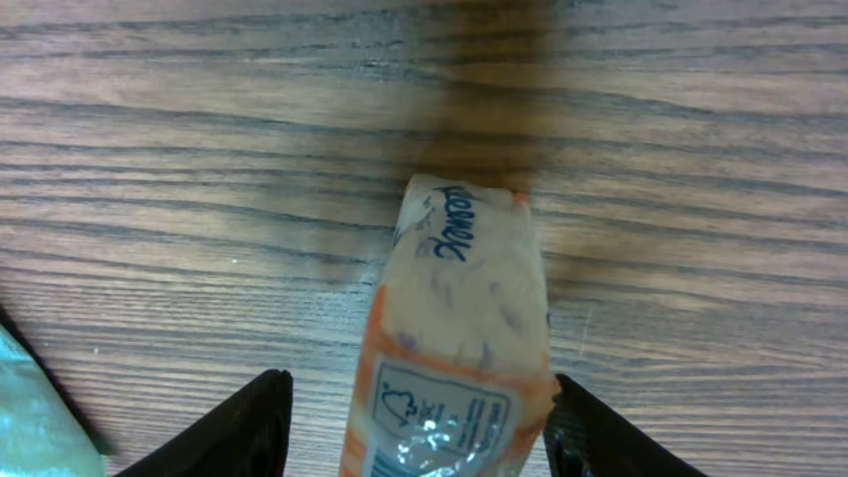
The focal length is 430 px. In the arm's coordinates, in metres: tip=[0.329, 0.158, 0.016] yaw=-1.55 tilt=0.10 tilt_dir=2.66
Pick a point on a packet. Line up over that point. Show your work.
Packet: at (455, 386)
Where the gripper would land: (424, 326)
Offset right in the picture ~ 0.007 m
Offset up in the picture ~ 0.025 m, after correcting for the viewing angle (in raw pixels, the point is below the landing spot)
Picture right, in the arm's axes = (cos(yaw), sin(yaw)) = (cos(-1.55), sin(-1.55)) = (0.021, -1.000)
Picture up, in the arm's axes = (-sin(yaw), cos(yaw)) = (1.000, 0.021)
Move = offset right * picture right + offset up * picture up = 0.007 * (0.021, -1.000) + 0.025 * (1.000, 0.021) = (0.025, -0.006) m
New position = tip + move = (0.329, 0.158) + (0.025, -0.006) = (0.354, 0.152) m
Length of the move = sqrt(0.025**2 + (-0.006)**2) = 0.026 m
Already lined up (within 0.02 m)? 0.026 >= 0.02, so no
